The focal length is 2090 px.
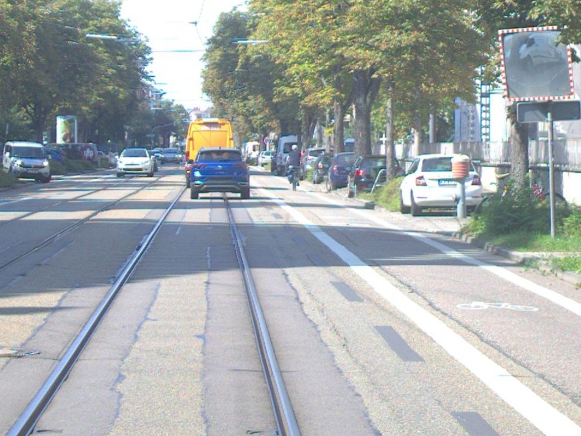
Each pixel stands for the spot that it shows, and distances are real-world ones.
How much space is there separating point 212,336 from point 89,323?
153cm

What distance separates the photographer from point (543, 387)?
1423cm

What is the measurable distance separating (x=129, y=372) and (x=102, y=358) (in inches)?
43.9

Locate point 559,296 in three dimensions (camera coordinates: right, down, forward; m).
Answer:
(2.96, 0.85, 23.09)

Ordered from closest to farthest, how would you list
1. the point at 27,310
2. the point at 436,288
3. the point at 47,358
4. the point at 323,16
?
the point at 47,358 < the point at 27,310 < the point at 436,288 < the point at 323,16

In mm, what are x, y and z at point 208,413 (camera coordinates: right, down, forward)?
(-486, 1142, 12301)

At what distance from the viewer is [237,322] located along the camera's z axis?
61.4 ft

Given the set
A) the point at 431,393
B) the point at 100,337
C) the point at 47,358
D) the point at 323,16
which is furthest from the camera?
the point at 323,16

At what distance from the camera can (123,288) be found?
22764 millimetres

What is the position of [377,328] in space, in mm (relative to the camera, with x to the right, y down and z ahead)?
(756, 961, 18250)

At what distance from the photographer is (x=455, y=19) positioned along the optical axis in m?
54.5

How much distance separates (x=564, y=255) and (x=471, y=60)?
25528 millimetres

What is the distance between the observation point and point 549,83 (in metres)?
32.4

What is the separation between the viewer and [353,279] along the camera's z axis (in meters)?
25.0

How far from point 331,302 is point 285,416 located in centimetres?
903

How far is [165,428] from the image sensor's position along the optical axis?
458 inches

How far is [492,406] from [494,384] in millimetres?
1224

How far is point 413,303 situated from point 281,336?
14.4 feet

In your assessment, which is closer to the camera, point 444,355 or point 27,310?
point 444,355

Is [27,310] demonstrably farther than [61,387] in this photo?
Yes

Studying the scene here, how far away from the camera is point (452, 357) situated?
629 inches

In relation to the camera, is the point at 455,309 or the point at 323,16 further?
the point at 323,16

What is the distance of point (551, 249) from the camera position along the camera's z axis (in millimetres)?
31937
